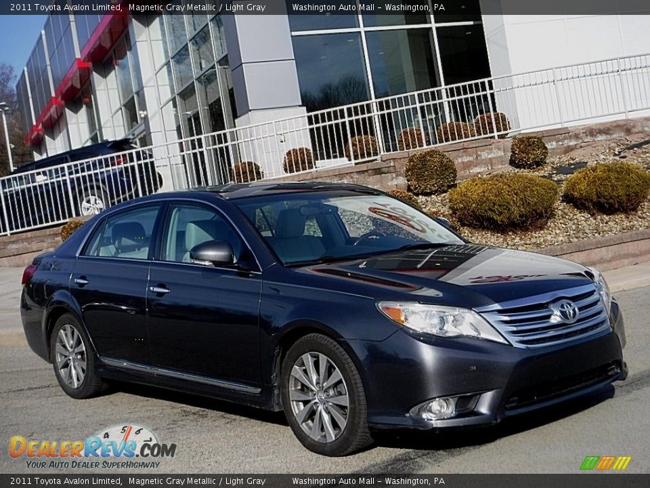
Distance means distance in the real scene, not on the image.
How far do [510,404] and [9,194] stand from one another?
1609 centimetres

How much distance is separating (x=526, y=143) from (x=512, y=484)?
1209cm

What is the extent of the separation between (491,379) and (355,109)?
16.4 metres

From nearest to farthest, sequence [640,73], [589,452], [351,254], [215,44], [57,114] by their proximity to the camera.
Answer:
[589,452], [351,254], [640,73], [215,44], [57,114]

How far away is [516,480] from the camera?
439 centimetres

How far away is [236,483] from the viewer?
15.7ft

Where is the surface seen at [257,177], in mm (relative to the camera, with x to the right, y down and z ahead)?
(-1313, -1300, 17594)

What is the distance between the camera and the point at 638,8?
2197cm

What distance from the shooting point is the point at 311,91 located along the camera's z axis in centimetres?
2097

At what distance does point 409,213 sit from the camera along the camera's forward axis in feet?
22.1

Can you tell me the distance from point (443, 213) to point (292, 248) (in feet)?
28.3

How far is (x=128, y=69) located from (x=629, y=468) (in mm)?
29525

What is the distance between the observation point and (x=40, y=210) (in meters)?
18.6

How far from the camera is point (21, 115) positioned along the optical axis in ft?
222

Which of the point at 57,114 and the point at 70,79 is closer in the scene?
the point at 70,79

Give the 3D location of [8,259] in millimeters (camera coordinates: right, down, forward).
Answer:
(-6196, 311, 17672)

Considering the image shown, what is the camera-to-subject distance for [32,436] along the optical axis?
616cm

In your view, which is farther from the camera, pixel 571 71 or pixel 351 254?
pixel 571 71

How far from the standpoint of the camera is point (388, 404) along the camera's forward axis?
4.78 meters

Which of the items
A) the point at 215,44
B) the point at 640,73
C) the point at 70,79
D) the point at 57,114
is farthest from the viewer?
the point at 57,114

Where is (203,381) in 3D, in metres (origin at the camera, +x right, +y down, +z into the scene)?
(-0.79, 0.89, 5.89)

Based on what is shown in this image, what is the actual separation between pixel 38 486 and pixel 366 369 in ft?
6.46

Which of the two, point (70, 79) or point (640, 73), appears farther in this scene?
point (70, 79)
